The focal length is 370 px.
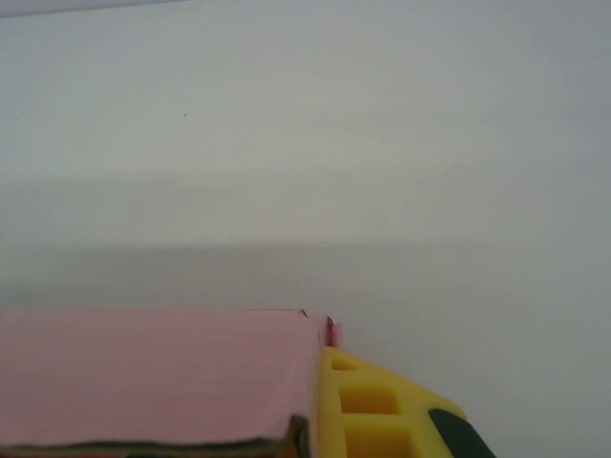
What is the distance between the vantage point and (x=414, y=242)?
214 mm

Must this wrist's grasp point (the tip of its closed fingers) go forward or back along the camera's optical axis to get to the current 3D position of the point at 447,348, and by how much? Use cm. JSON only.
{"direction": "forward", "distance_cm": 8.5}

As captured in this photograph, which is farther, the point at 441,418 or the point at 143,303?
the point at 143,303

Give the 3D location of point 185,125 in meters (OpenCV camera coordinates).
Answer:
(-0.097, -0.082, 0.296)

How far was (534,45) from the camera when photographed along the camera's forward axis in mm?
289

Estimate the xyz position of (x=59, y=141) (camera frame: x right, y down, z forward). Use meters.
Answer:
(-0.202, -0.071, 0.301)

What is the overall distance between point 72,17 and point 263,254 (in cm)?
39.3

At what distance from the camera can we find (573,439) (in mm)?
152

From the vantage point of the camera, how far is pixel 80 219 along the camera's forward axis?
0.825ft

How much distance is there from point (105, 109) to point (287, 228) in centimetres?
21.1

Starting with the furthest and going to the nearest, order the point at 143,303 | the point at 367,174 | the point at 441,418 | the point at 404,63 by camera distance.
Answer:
the point at 404,63
the point at 367,174
the point at 143,303
the point at 441,418

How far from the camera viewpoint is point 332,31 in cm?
33.3

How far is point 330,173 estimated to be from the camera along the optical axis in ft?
0.82

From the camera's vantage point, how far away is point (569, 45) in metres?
0.28

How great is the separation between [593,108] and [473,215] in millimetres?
122

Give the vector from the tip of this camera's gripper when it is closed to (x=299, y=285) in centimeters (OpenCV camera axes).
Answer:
(-0.6, -0.4, 11.3)

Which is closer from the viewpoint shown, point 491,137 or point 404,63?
point 491,137

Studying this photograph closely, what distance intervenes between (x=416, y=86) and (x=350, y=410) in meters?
0.27

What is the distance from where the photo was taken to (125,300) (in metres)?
0.21

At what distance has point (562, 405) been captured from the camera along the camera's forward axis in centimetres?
15.9

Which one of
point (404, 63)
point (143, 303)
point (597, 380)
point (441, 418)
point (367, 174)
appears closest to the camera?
point (441, 418)

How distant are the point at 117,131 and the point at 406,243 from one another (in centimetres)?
24.4

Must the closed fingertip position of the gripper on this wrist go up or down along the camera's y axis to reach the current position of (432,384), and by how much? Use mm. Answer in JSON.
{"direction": "down", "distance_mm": 36}

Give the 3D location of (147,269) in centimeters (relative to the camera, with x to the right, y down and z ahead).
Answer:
(-9.6, 2.5, 22.3)

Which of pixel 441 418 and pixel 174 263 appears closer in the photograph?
pixel 441 418

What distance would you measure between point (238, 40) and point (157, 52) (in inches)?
3.14

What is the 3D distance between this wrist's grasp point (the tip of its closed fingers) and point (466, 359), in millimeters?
113
